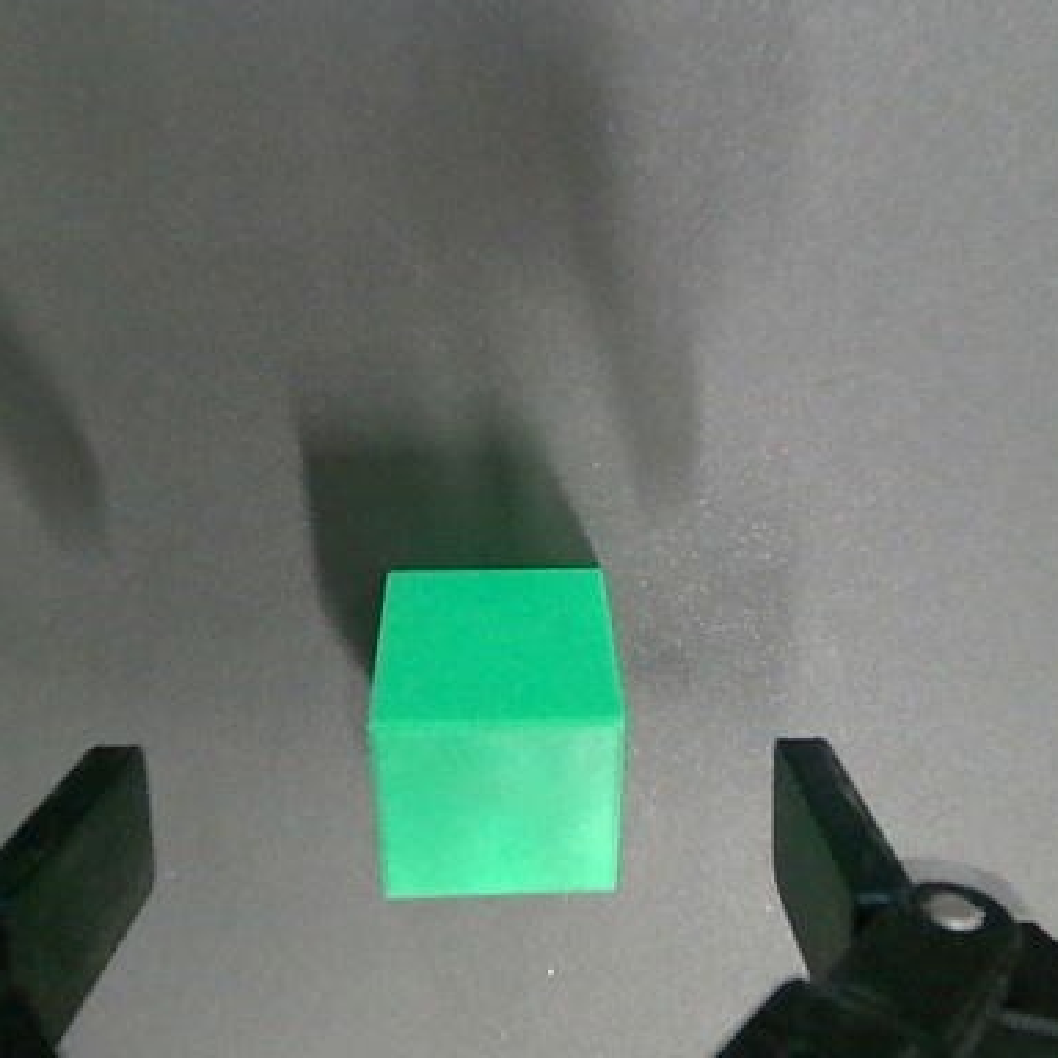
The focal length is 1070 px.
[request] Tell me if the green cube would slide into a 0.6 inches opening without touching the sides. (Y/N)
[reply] N
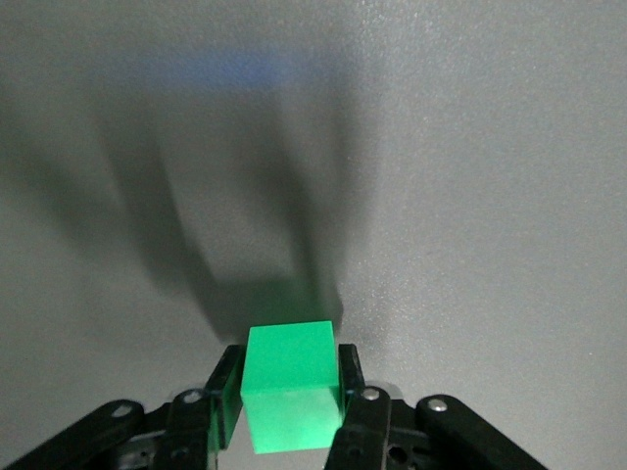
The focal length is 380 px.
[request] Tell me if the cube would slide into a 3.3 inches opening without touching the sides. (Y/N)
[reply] Y
